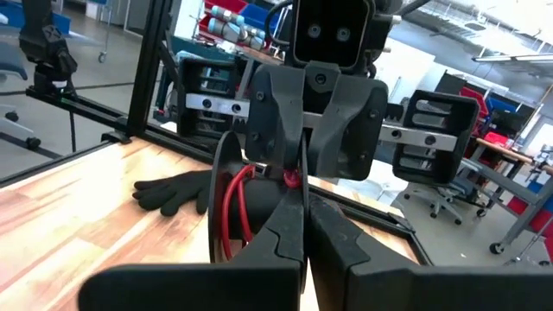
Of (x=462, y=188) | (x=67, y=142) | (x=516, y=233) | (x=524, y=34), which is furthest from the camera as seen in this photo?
(x=524, y=34)

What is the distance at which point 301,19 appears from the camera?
0.582 feet

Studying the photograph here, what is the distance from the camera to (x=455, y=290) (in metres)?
0.036

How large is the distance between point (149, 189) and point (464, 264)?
2727 millimetres

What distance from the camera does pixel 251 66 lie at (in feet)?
7.962

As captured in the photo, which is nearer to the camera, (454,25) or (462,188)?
(462,188)

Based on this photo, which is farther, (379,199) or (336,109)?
(379,199)

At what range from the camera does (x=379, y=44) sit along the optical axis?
181 millimetres

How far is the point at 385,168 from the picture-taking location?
1830 millimetres

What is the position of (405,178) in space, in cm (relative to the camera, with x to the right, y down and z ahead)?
(8.4, 1.4, 18.3)

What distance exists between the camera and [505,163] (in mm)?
3243

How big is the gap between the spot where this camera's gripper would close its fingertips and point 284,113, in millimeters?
46

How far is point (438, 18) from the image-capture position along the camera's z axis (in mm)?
4565

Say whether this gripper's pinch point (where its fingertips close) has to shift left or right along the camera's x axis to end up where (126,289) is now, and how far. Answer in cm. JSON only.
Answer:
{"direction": "left", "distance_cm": 3.0}

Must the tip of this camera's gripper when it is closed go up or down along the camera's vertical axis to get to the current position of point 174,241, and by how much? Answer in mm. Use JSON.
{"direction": "down", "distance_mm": 107}

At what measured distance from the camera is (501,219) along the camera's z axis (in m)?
3.957

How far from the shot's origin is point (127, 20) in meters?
4.981

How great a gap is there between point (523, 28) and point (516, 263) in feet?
11.948

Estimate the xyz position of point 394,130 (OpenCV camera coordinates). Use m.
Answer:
(0.070, -0.016, 0.168)

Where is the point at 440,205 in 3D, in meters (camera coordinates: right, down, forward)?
(1.977, 0.585, 3.379)

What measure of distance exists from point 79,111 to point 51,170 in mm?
278

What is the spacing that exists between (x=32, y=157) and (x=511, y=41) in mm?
6082

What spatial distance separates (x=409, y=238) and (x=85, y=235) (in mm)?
663

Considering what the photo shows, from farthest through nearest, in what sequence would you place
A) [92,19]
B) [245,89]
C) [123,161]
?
[92,19], [245,89], [123,161]

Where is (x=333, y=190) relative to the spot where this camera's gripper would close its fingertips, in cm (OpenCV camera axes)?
(15.0, 7.7, 69.2)

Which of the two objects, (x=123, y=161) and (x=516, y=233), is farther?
(x=516, y=233)

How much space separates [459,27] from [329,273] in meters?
5.758
